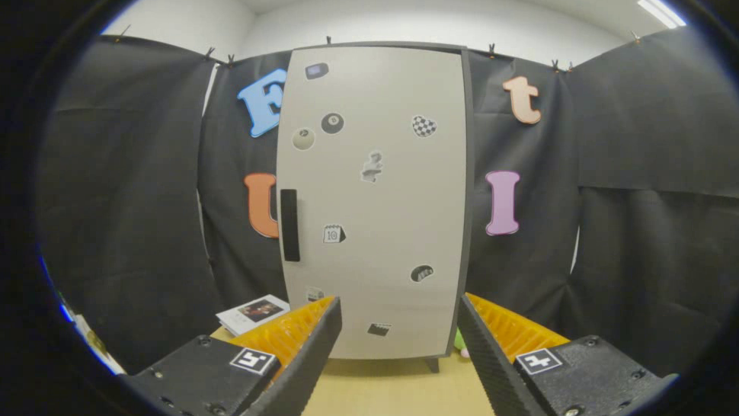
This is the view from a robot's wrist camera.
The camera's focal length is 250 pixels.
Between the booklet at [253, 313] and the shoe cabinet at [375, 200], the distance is 615 mm.
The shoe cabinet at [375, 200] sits 435 mm from the camera.
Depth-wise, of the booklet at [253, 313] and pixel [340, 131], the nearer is pixel [340, 131].
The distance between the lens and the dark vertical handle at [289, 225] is 440 mm.
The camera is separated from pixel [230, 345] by 75 mm.
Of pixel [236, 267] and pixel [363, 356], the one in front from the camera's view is pixel [363, 356].
